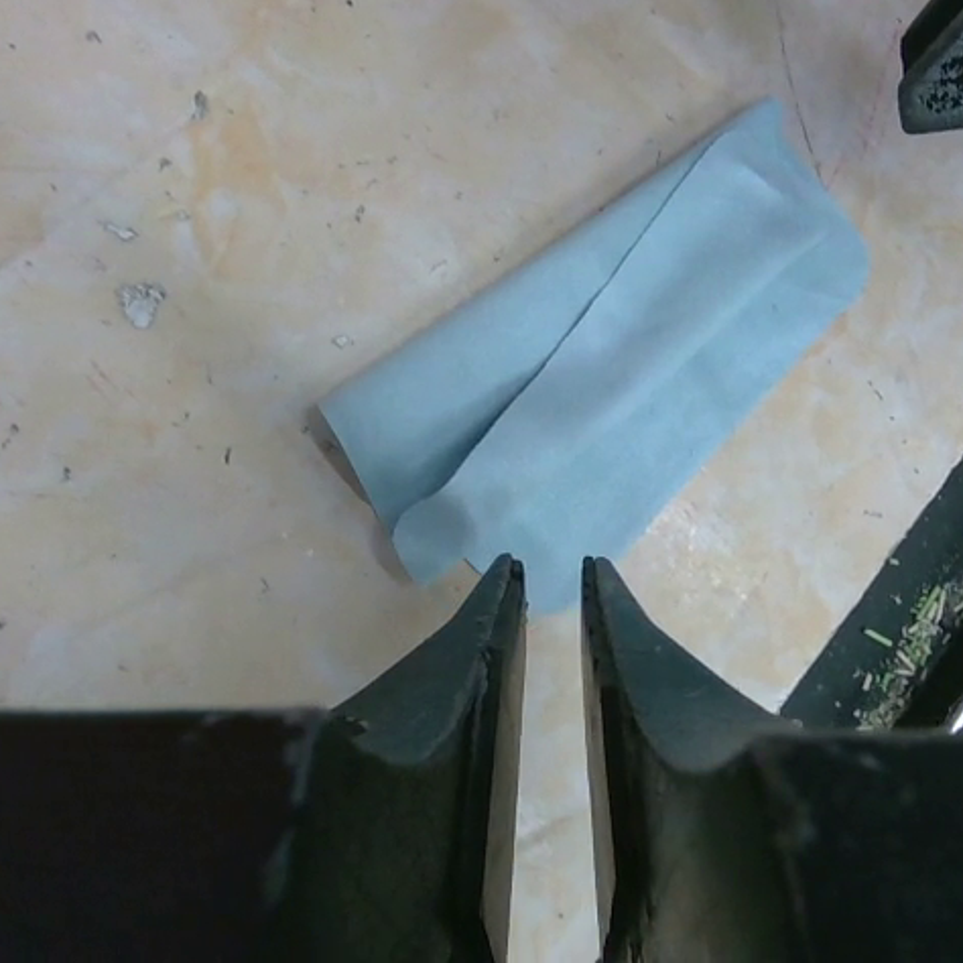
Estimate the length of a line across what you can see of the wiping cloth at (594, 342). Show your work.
Real span ≈ 6.3 cm
Endpoints: (536, 256), (688, 479)
Span in pixels = √((688 - 536)² + (479 - 256)²) = 270 px
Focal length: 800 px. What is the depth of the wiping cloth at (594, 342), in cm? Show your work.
Depth = focal length · real span / span in pixels = 800 · 6.3 / 270 = 18.7 cm
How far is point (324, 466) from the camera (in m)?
0.163
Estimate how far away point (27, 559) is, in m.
0.145
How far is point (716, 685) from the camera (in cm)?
8.9
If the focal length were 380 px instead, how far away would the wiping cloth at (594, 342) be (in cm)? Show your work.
Depth = focal length · real span / span in pixels = 380 · 6.3 / 270 = 8.9 cm
